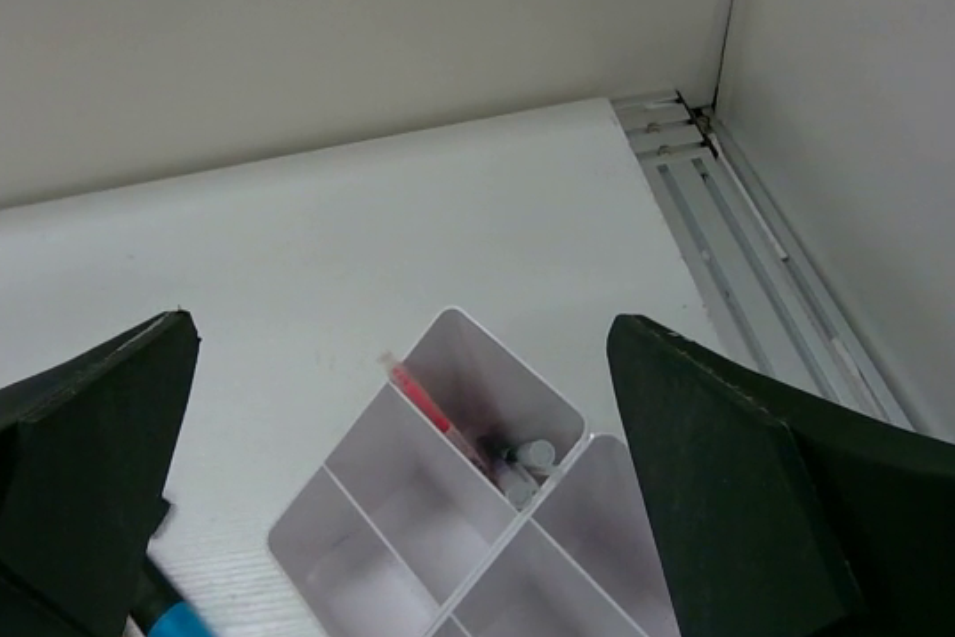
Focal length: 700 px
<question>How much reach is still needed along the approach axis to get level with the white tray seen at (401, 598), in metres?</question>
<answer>0.019 m.</answer>
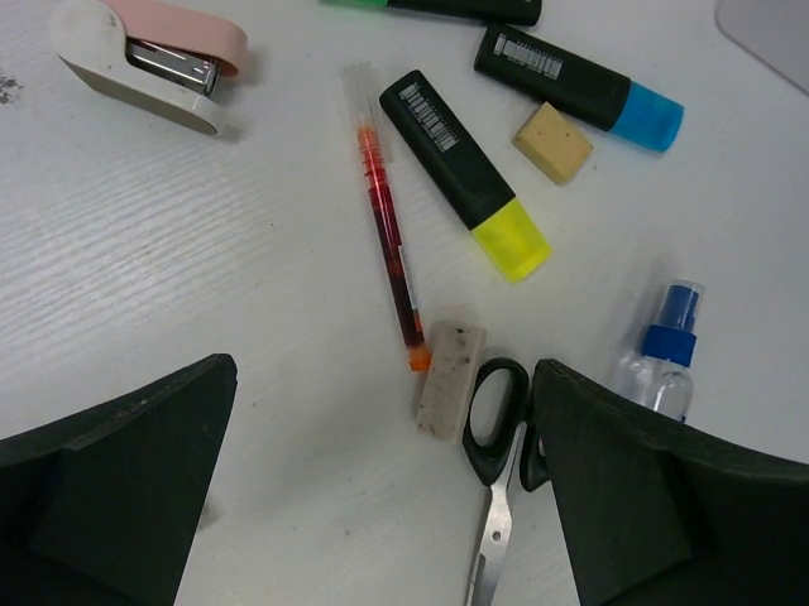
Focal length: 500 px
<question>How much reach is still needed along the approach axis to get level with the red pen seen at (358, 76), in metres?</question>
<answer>0.141 m.</answer>
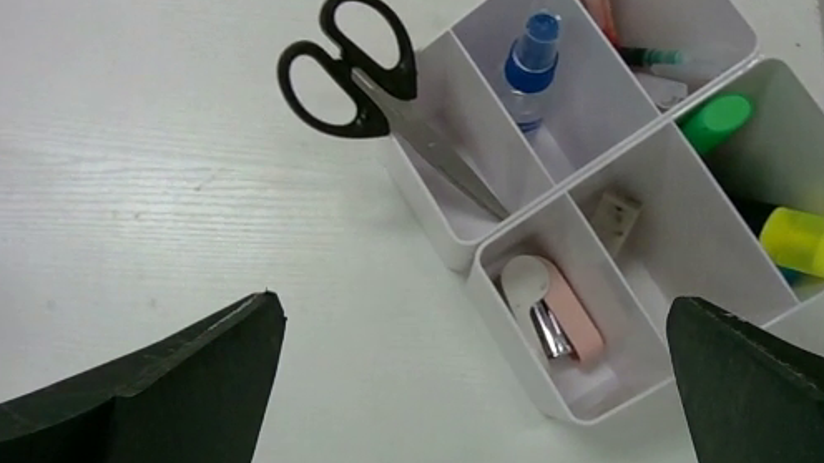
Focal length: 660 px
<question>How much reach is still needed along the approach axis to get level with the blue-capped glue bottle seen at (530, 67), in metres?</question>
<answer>0.151 m.</answer>
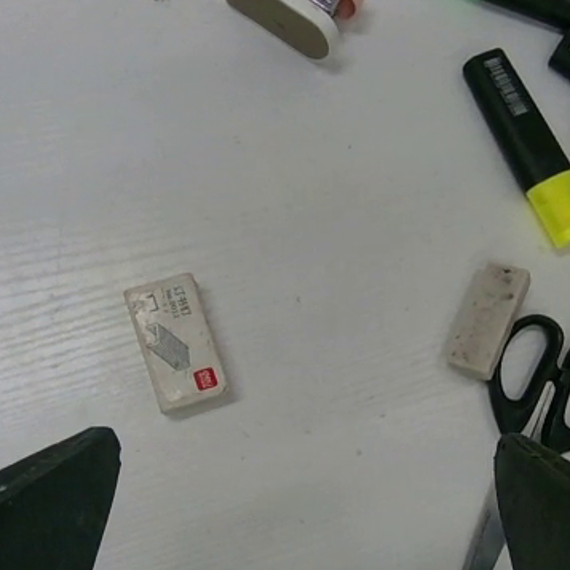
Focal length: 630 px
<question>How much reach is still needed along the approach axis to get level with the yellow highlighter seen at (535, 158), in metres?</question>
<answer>0.190 m.</answer>
